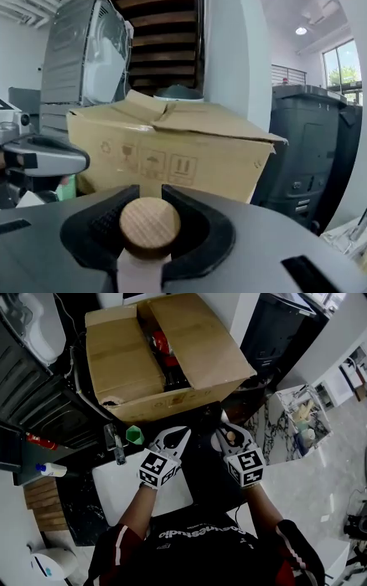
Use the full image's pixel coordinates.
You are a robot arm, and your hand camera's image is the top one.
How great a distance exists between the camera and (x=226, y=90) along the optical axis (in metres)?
0.71

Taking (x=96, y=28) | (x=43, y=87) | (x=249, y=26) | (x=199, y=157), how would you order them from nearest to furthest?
(x=199, y=157)
(x=249, y=26)
(x=96, y=28)
(x=43, y=87)

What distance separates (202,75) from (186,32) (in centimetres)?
86.6

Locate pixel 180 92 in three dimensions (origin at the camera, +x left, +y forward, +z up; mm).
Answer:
(15, 1088, 488)

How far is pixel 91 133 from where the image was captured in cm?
25.9

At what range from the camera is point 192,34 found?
1277 mm

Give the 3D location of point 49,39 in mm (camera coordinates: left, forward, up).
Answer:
(962, 384, 760)

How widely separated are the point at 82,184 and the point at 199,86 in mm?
2207

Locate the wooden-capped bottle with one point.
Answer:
(149, 228)

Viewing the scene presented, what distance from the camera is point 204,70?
2.03m

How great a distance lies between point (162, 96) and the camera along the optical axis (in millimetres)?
1123

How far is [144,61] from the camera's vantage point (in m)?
1.60

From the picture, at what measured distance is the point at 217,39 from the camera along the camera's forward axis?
862mm

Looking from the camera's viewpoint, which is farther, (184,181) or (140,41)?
(140,41)

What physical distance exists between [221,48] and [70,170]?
1.07 meters

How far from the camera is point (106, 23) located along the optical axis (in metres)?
0.49

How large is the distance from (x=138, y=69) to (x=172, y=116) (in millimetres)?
2070
